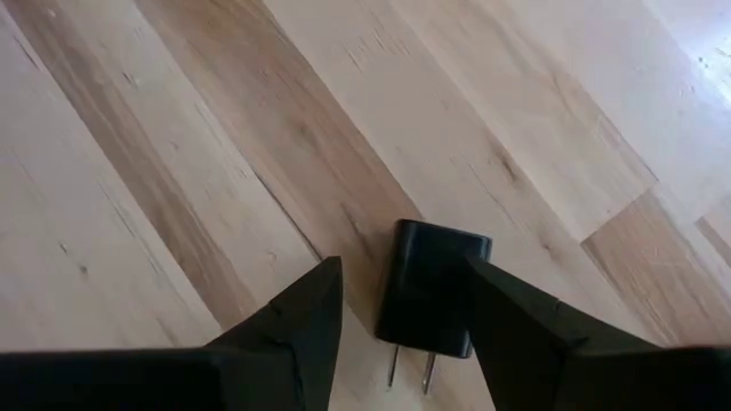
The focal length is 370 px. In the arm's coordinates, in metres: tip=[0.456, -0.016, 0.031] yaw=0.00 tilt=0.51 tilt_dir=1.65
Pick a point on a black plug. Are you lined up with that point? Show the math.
Black plug: at (432, 289)
Spot straight below the gripper: (409, 269)
Offset right in the image ≈ 0.007 m
Offset up in the image ≈ -0.006 m
Image right, in the arm's axes = (cos(yaw), sin(yaw)) = (cos(0.00), sin(0.00)) = (1.000, 0.000)
Image up, in the arm's axes = (-sin(yaw), cos(yaw)) = (0.000, 1.000)
Move = offset right × image right + offset up × image up = 0.007 × (1.000, 0.000) + (-0.006) × (0.000, 1.000) = (0.007, -0.006) m
New position = tip + move = (0.456, -0.016) + (0.007, -0.006) = (0.463, -0.022) m
Distance to move = √(0.007² + (-0.006)²) = 0.009 m
Lined up (within 0.02 m)? 0.009 < 0.02, so yes
